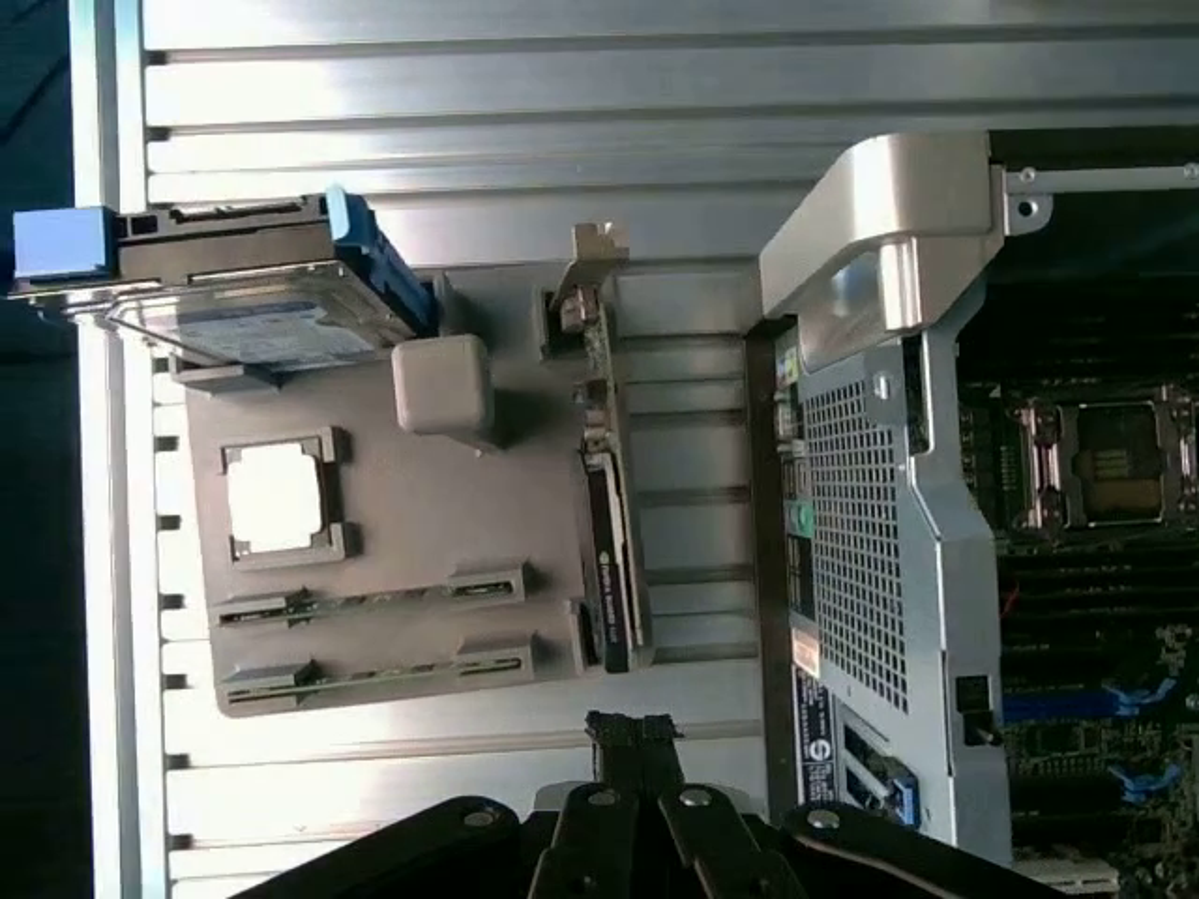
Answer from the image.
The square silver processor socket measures 4.7 cm across.
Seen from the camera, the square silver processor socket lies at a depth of 34.8 cm.
